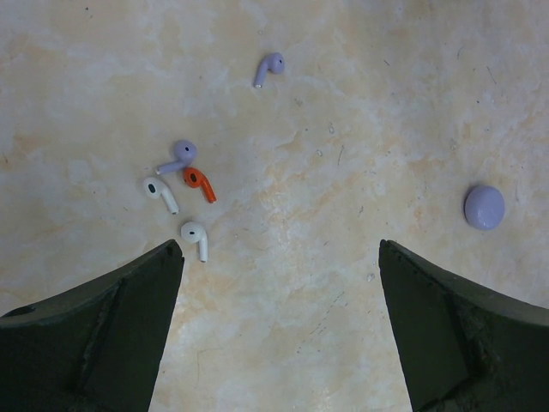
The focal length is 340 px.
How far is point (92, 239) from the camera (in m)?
0.23
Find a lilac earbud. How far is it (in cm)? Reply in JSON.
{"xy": [273, 62], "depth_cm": 26.4}
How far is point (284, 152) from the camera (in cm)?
28.1
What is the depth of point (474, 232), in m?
0.38
